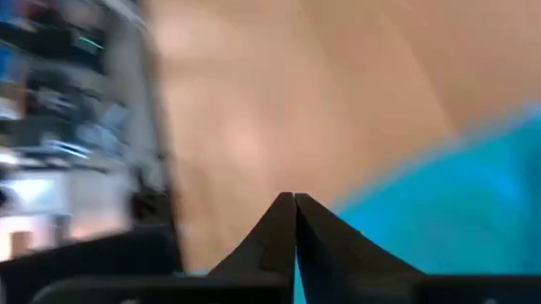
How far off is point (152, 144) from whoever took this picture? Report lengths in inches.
It's about 18.4 in away.

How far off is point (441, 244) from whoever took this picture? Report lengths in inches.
It's about 5.9 in away.

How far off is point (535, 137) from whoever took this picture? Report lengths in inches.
It's about 4.9 in away.

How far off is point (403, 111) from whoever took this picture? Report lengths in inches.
It's about 6.6 in away.

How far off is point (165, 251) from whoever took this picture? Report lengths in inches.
It's about 15.8 in away.

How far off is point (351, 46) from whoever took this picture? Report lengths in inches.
It's about 7.8 in away.

